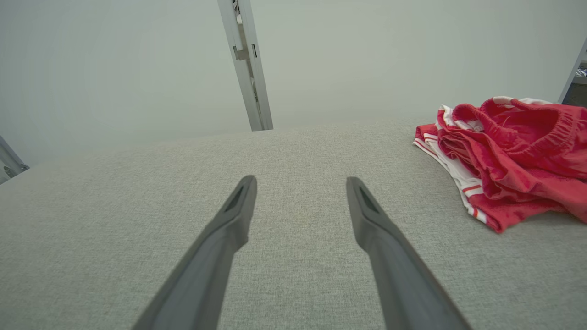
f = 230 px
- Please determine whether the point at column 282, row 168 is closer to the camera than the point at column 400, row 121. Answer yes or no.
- Yes
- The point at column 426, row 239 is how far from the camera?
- 0.204 metres.
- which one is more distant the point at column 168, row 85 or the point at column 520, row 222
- Looks like the point at column 168, row 85.
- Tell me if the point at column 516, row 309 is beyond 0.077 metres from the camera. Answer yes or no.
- Yes
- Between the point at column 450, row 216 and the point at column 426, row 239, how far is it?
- Close to 0.042 metres.
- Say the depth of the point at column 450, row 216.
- The point at column 450, row 216 sits about 0.221 metres away.
